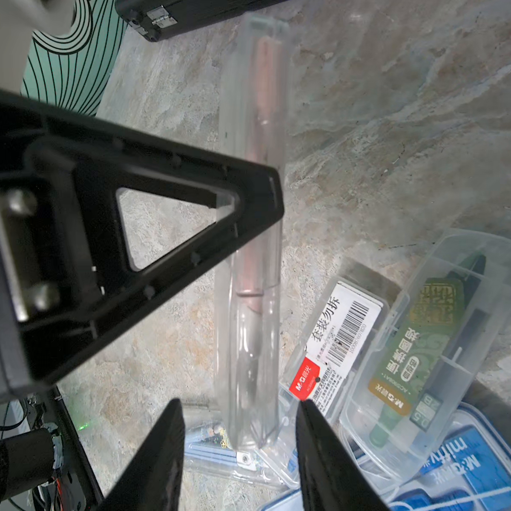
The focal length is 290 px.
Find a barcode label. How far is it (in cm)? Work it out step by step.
Position in the image: (345, 341)
Edges: (335, 362), (362, 304)
Apparent size = √((362 − 335)² + (362 − 304)²) = 64 px
True size ≈ 3.9 cm
Distance from the camera = focal length × true size ÷ apparent size = 290 × 3.9 ÷ 64 = 17.7 cm
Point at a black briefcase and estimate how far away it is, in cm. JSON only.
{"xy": [157, 18], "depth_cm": 34.3}
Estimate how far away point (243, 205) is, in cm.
9.0
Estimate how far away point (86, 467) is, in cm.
36.5
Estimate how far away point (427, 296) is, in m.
0.16
